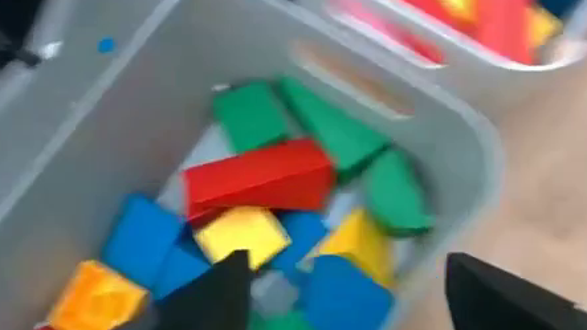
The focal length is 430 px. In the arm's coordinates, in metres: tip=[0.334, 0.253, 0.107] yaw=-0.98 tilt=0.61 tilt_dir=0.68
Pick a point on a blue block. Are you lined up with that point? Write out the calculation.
Blue block: at (346, 308)
Spot straight below the gripper: (348, 291)
Gap right in the picture ≈ -0.001 m
Gap up in the picture ≈ -0.007 m
Picture right, in the arm's axes = (cos(yaw), sin(yaw)) = (cos(-0.98), sin(-0.98)) = (0.557, -0.830)
Picture up, in the arm's axes = (-sin(yaw), cos(yaw)) = (0.830, 0.557)
Move = gap right · picture right + gap up · picture up = -0.001 · (0.557, -0.830) + (-0.007) · (0.830, 0.557) = (-0.006, -0.003) m
New position = tip + move = (0.334, 0.253) + (-0.006, -0.003) = (0.328, 0.250) m
Length of the move = √((-0.006)² + (-0.003)²) = 0.007 m
Lined up (within 0.02 m)? 0.007 < 0.02, so yes
